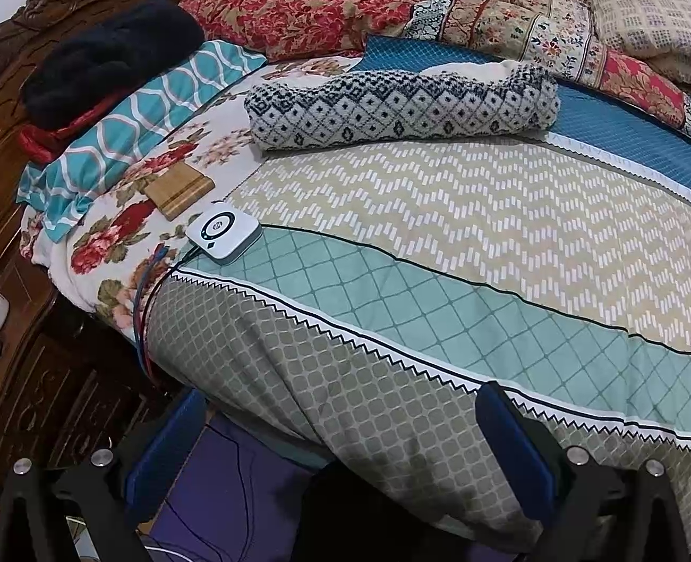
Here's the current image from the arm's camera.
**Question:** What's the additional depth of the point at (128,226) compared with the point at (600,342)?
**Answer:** Looks like 19.1 centimetres.

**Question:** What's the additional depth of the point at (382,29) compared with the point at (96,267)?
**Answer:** Looks like 23.3 centimetres.

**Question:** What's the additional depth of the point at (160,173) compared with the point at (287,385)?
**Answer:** Looks like 24.1 centimetres.

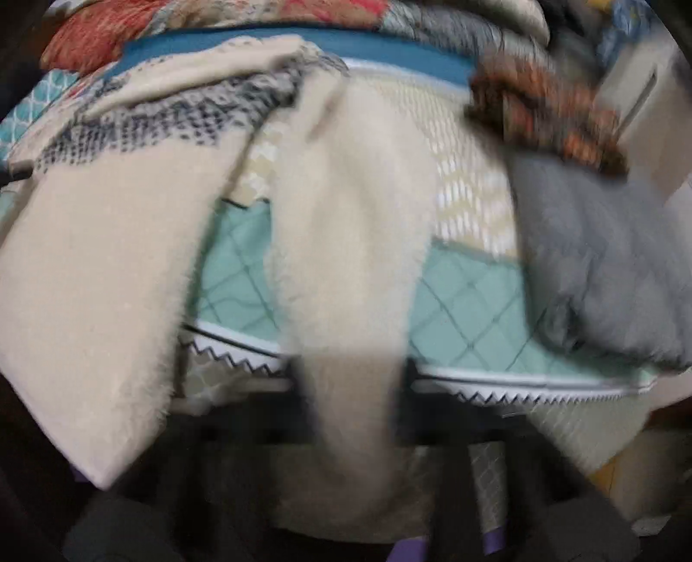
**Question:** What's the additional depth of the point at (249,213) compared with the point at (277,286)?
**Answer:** Looks like 2.2 centimetres.

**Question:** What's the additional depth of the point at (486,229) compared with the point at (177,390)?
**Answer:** Looks like 6.9 centimetres.

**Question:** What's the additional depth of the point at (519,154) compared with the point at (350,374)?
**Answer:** Looks like 9.9 centimetres.

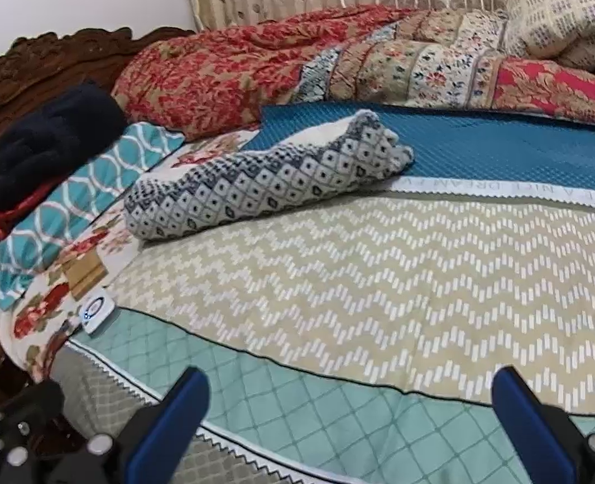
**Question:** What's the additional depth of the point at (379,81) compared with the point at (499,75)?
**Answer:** Looks like 14.1 centimetres.

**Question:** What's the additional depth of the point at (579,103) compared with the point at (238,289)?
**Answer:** Looks like 7.8 centimetres.

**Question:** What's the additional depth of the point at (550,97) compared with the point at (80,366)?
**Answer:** Looks like 16.7 centimetres.

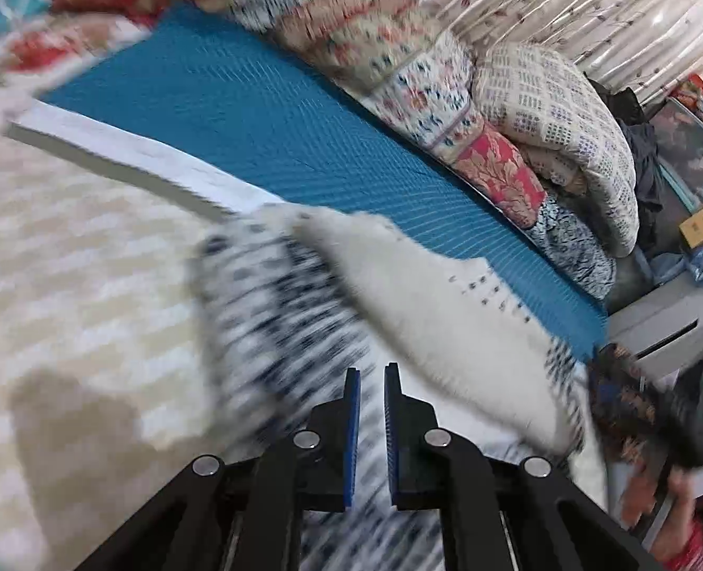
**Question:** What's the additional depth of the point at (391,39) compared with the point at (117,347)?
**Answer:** Looks like 27.1 centimetres.

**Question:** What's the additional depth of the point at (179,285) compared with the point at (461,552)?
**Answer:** Looks like 14.0 centimetres.

